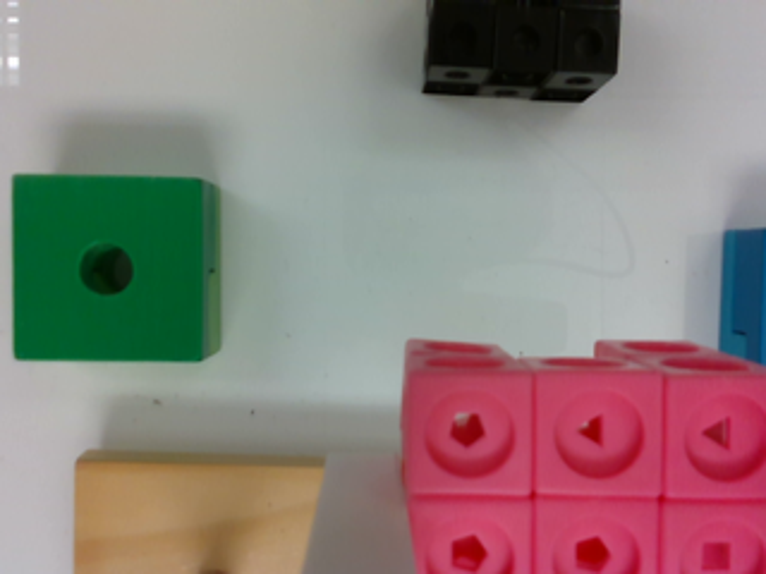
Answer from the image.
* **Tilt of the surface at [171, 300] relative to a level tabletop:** 1°
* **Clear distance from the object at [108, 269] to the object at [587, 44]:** 11.0 centimeters
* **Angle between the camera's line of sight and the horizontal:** 89°
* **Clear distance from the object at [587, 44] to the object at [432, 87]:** 2.1 centimeters
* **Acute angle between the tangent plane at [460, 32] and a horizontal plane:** 5°
